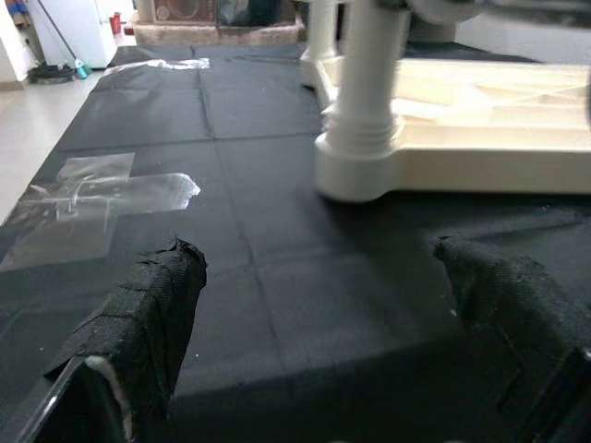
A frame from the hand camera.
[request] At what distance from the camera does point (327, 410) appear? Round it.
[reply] 6 inches
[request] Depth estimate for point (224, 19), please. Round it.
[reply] 43 inches
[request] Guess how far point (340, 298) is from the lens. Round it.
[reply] 8 inches
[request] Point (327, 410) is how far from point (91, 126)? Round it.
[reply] 15 inches
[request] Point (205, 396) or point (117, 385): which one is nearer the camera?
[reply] point (117, 385)
